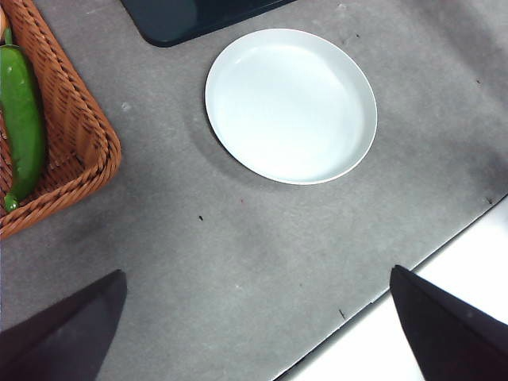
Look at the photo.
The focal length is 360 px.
Wrist-cam up/down from the gripper axis toward the plate at pixel x=291, y=105: Up
the green cucumber at pixel x=20, y=119 horizontal side vs hand: Left
lateral gap from the fingertips to the plate at pixel x=291, y=105: 1.3 inches to the right
